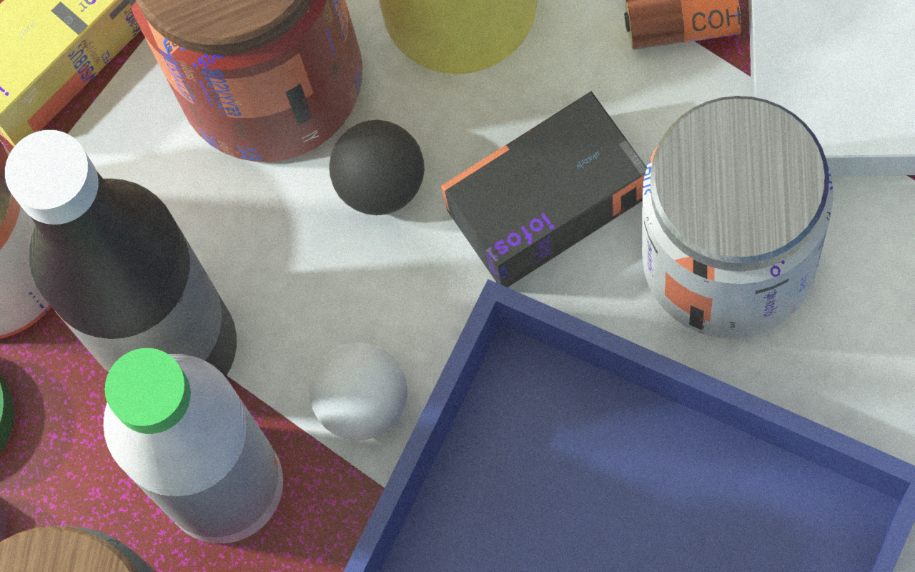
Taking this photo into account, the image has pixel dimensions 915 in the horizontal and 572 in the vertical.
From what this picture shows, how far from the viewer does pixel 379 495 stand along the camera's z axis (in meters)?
1.012

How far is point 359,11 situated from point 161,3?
161 mm

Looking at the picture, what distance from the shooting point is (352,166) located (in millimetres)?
1014

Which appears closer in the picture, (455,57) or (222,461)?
(222,461)

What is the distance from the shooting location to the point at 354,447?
3.341 ft

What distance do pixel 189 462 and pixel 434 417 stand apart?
13.0 cm

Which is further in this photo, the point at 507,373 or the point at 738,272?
the point at 507,373

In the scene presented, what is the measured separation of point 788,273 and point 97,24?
33.7 cm

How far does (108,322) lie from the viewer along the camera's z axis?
0.898 m

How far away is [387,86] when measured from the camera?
1068 millimetres

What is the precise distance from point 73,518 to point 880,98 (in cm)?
40.4

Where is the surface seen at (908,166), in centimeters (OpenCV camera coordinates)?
(20.1, -5.3, 102.4)

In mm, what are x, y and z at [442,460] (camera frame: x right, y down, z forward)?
(-7, 77, 1010)

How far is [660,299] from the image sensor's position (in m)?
1.013

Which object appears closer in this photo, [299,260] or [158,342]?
[158,342]

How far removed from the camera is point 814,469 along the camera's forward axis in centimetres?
99.7

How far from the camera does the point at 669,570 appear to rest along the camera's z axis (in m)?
0.989
